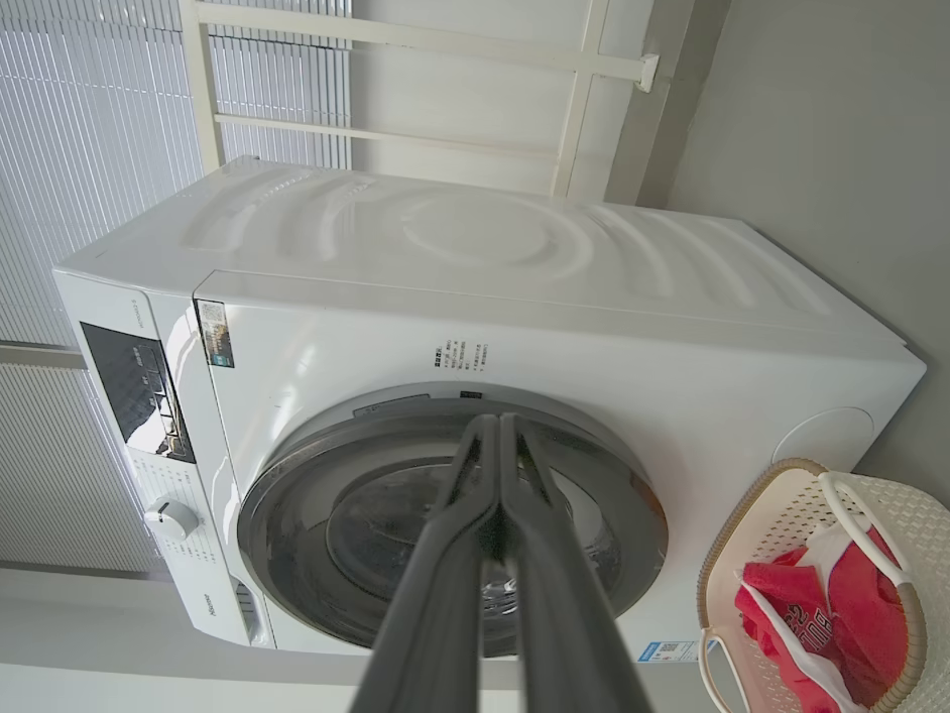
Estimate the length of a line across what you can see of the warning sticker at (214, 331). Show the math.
True span ≈ 6.2 cm
Endpoints: (209, 300), (221, 366)
Apparent span = sqrt((221 - 209)^2 + (366 - 300)^2) = 67 px
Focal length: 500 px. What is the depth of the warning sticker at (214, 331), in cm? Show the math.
Depth = focal length * true span / apparent span = 500 * 6.2 / 67 = 46.3 cm
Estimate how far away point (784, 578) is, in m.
0.508
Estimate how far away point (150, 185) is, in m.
1.382
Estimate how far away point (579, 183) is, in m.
1.367
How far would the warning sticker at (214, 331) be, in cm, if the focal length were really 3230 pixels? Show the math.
Depth = focal length * true span / apparent span = 3230 * 6.2 / 67 = 298.9 cm
